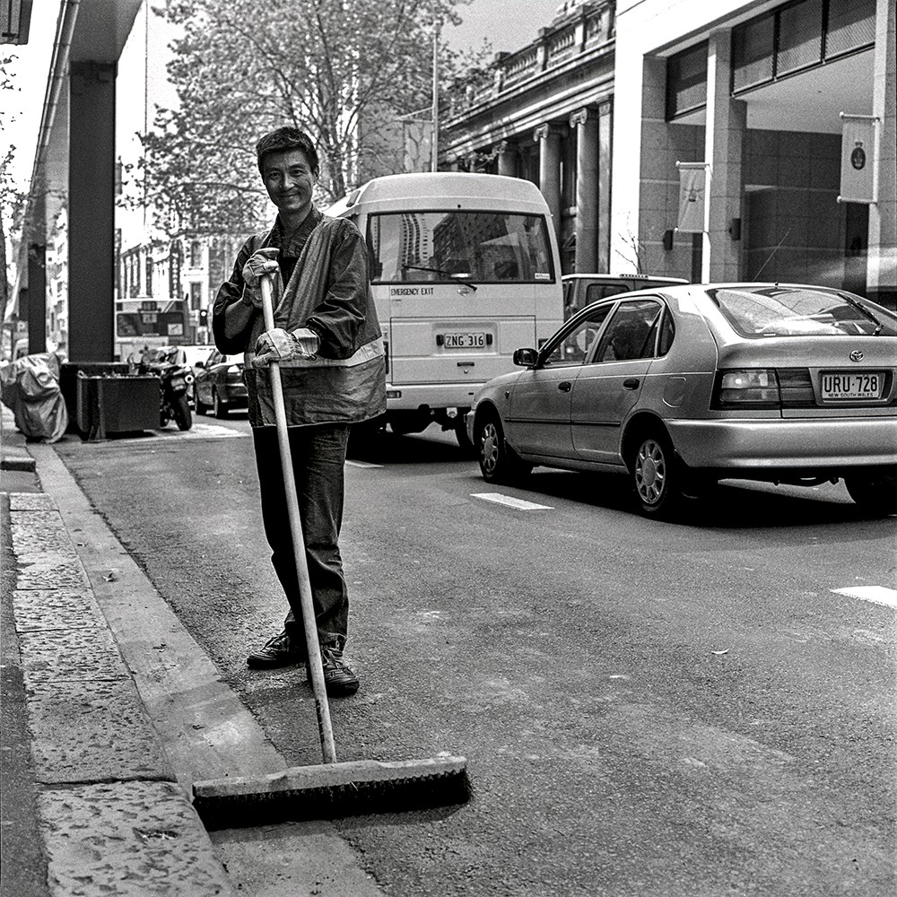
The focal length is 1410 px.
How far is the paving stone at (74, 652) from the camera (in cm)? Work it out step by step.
Endpoints: (20, 656), (119, 654)
True size: about 34.7 cm
Size in pixels = sqrt((119 - 20)^2 + (656 - 654)^2) = 99 px
Distance = focal length * true size / size in pixels = 1410 * 34.7 / 99 = 494.2 cm
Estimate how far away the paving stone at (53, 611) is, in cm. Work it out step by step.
Endpoints: (13, 613), (98, 607)
True size: about 35.1 cm
Size in pixels = sqrt((98 - 13)^2 + (613 - 607)^2) = 85 px
Distance = focal length * true size / size in pixels = 1410 * 35.1 / 85 = 582.2 cm
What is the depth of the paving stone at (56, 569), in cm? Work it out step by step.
Endpoints: (17, 572), (85, 573)
True size: about 32.7 cm
Size in pixels = sqrt((85 - 17)^2 + (573 - 572)^2) = 68 px
Distance = focal length * true size / size in pixels = 1410 * 32.7 / 68 = 678.0 cm
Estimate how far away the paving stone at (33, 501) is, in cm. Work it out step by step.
Endpoints: (9, 502), (52, 502)
True size: about 29.9 cm
Size in pixels = 52 - 9 = 43 px
Distance = focal length * true size / size in pixels = 1410 * 29.9 / 43 = 980.4 cm
